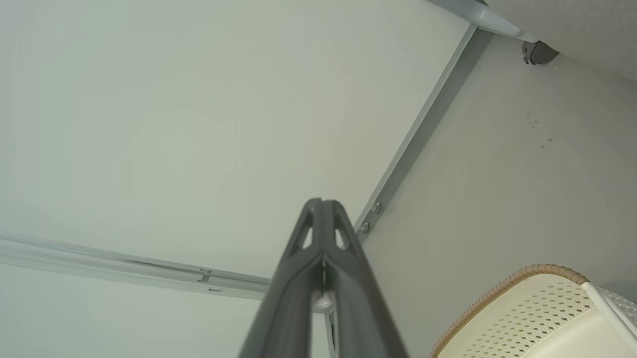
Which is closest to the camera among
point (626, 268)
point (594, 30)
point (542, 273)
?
point (594, 30)

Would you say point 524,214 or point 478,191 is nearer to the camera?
point 524,214

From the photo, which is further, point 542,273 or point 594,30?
point 542,273

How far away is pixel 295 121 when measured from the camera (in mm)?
790

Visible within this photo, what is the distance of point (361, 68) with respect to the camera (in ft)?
2.41

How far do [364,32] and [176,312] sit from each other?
851 mm

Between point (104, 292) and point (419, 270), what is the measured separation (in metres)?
0.81

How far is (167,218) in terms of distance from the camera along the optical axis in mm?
911

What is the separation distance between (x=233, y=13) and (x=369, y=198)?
602 millimetres

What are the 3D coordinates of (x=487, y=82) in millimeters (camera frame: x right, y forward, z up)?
(379, 716, 216)

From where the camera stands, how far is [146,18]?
632 mm

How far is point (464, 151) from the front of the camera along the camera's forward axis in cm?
73.2

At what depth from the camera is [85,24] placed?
620mm

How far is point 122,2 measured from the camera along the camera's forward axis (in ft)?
2.01

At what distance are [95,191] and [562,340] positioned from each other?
104.4 centimetres

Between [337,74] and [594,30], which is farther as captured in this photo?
[337,74]

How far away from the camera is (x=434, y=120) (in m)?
0.85

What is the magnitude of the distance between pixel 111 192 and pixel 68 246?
0.23m

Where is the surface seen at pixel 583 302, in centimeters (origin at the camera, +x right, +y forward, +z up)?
(33.6, 39.6, -15.8)

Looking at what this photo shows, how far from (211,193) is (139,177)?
18.8 cm

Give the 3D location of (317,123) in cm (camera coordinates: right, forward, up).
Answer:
(-0.2, 79.8, 13.9)

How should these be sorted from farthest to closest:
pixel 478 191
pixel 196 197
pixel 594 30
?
1. pixel 196 197
2. pixel 478 191
3. pixel 594 30

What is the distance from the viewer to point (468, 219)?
67.0 centimetres
